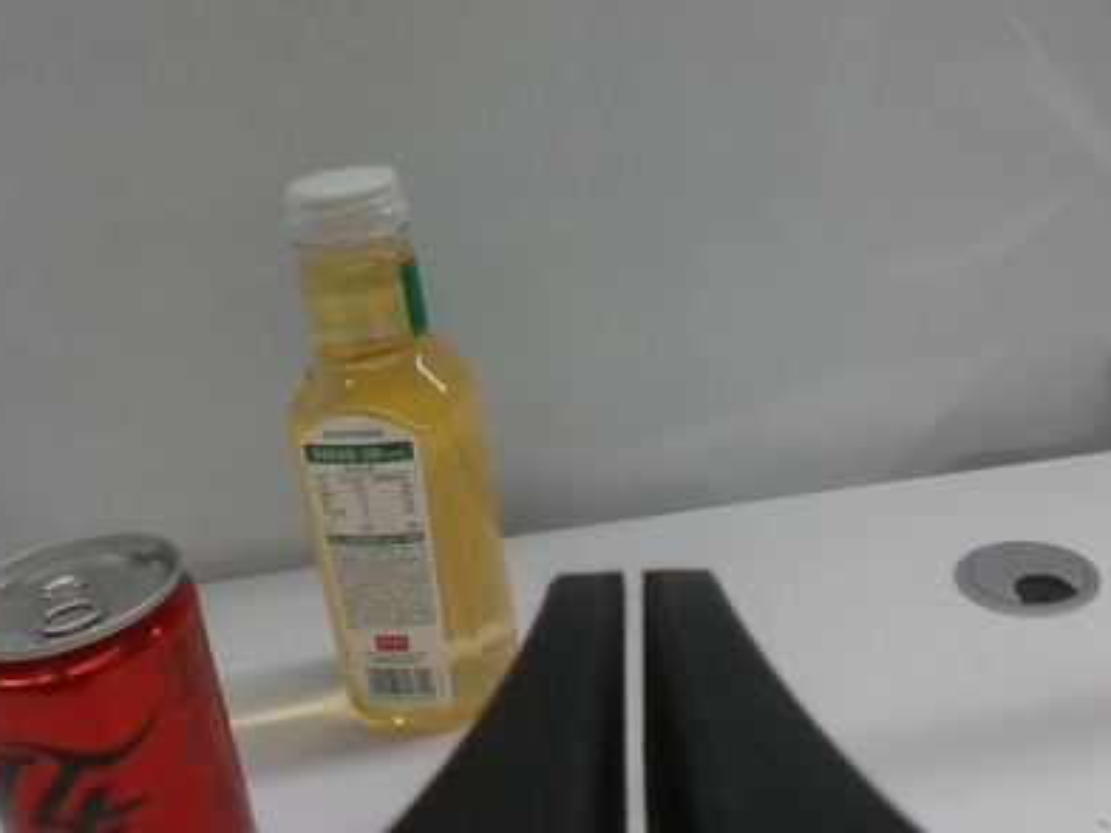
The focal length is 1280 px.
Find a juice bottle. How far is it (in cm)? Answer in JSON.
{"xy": [386, 463], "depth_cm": 43.5}
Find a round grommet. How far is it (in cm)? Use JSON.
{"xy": [1024, 576], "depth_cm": 52.4}
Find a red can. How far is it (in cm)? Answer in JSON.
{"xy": [100, 692], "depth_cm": 30.9}
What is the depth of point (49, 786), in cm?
31.7
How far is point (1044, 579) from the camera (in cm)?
52.2
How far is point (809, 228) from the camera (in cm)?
60.5
